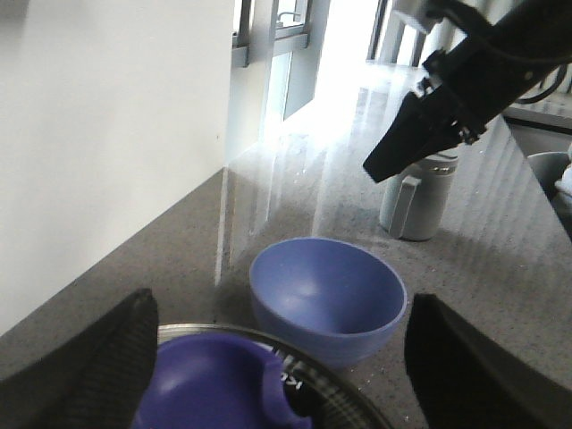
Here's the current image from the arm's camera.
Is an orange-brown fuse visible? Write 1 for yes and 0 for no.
0
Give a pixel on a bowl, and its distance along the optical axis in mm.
(326, 290), 468 millimetres
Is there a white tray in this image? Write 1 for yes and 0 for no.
0
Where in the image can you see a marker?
I don't see a marker.
